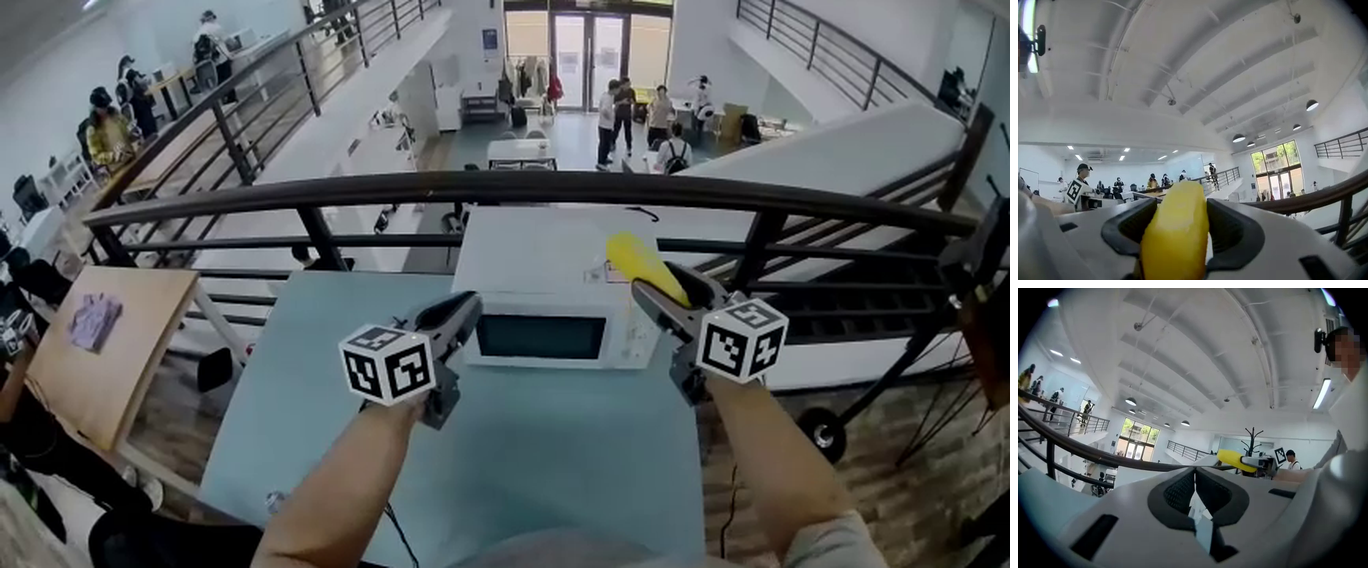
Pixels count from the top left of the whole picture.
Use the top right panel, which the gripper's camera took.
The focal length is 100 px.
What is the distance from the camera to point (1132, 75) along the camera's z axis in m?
1.87

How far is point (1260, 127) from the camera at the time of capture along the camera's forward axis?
588.2 centimetres

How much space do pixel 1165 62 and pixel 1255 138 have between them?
637.1 cm

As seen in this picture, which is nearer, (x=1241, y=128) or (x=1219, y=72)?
(x=1219, y=72)

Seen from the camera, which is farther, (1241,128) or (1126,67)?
(1241,128)

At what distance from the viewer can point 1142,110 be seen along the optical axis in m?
2.75

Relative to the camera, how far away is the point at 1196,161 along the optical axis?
5.76 meters

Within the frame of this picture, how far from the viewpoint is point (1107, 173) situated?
4.49 meters

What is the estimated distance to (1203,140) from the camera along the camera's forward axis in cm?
462.9

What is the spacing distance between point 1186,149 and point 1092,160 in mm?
5803

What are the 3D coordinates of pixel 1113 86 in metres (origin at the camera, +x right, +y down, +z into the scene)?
(-1.744, -1.270, 1.672)

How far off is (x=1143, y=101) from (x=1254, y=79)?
12.480ft

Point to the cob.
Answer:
(1174, 245)

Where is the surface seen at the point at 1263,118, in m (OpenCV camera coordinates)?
(4.110, -1.335, 5.141)

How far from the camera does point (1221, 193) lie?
429.9cm

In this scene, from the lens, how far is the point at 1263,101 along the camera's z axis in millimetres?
3898

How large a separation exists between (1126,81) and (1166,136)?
1977 mm
